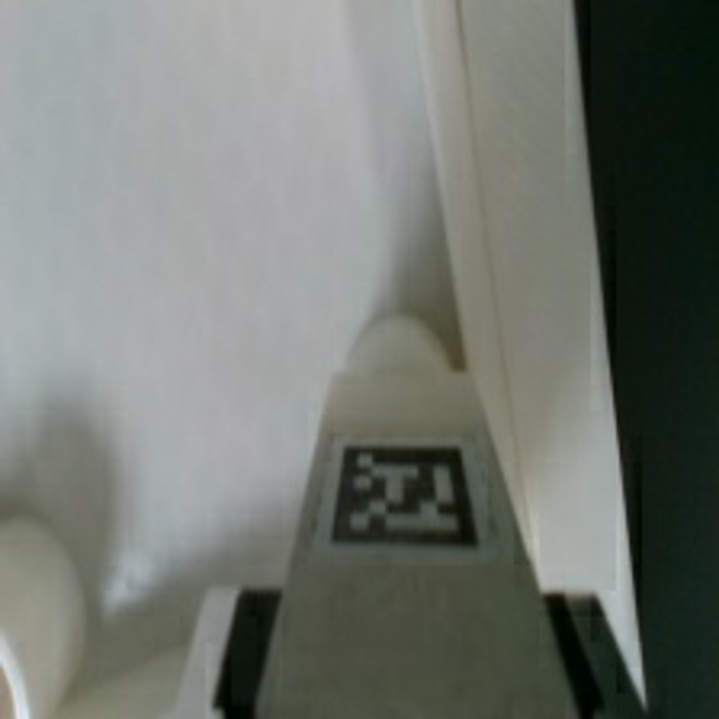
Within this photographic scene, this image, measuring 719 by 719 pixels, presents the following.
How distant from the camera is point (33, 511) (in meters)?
0.145

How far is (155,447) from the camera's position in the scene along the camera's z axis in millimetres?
140

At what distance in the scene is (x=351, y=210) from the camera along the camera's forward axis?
0.129 m

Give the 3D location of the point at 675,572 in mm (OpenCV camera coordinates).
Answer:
(87, 34, 142)

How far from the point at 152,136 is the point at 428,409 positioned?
0.082m

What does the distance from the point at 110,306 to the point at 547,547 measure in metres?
0.114

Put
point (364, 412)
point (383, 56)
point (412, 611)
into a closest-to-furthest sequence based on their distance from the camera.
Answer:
point (412, 611)
point (364, 412)
point (383, 56)

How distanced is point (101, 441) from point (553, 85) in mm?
125

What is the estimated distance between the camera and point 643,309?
131 mm

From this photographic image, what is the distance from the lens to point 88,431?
140 mm

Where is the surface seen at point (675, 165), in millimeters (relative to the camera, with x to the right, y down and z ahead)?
(76, -26, 125)

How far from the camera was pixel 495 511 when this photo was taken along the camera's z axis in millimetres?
75

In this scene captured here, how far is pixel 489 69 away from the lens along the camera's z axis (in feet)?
0.323

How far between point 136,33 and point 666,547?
159 millimetres

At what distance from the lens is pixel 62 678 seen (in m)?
0.140

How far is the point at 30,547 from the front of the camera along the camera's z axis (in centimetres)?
14.0

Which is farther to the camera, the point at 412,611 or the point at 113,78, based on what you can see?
the point at 113,78

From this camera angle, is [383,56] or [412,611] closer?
[412,611]

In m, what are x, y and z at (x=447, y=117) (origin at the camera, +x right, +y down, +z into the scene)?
(0.016, -0.026, 0.100)

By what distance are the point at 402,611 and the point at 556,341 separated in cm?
5.9

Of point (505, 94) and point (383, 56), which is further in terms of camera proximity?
point (383, 56)

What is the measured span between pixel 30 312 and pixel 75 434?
22mm

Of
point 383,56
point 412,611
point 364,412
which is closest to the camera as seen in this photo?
point 412,611
